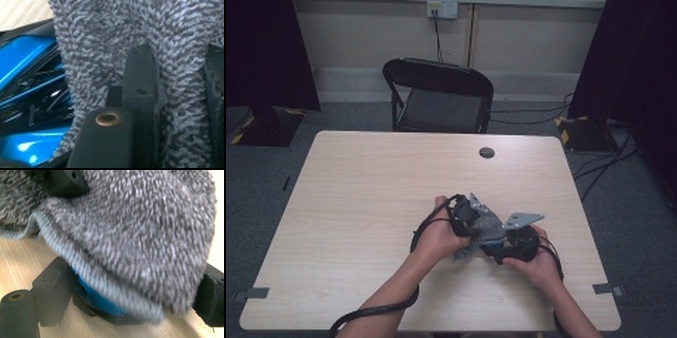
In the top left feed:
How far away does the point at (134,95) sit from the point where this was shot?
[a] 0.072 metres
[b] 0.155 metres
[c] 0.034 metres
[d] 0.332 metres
[a]
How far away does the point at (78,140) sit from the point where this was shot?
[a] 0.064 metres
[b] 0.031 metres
[a]
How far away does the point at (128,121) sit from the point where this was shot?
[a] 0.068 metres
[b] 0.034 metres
[a]
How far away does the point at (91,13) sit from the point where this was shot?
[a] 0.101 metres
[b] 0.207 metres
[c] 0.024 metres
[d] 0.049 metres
[a]
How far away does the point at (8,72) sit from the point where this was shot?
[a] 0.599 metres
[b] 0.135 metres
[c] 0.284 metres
[b]
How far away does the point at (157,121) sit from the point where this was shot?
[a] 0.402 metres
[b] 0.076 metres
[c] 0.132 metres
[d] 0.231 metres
[b]
